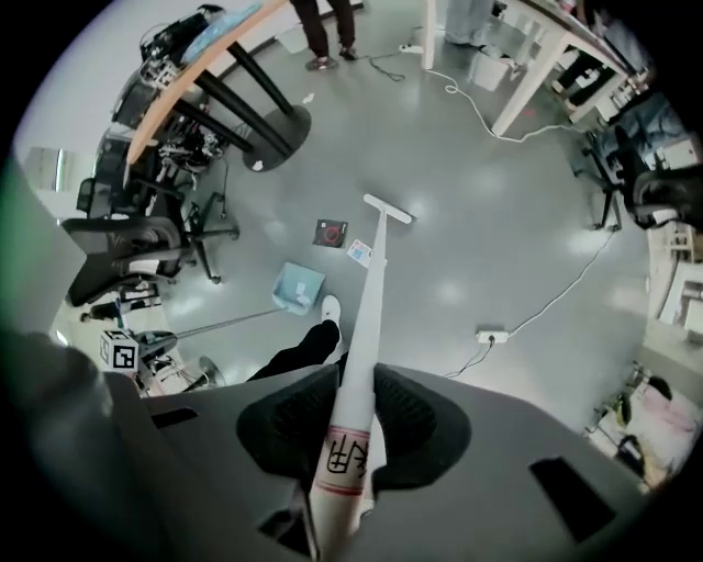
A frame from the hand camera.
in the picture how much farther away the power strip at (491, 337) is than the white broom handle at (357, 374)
61.2 cm

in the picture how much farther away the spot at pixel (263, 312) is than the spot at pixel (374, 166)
22.8 cm

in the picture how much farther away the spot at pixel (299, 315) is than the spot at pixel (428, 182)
21.8 cm

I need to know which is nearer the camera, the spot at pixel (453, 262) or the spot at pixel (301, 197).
the spot at pixel (453, 262)

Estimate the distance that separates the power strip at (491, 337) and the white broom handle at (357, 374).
98.6 cm

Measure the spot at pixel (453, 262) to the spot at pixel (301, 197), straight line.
91.9 cm

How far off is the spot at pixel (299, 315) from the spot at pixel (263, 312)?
28.6 cm

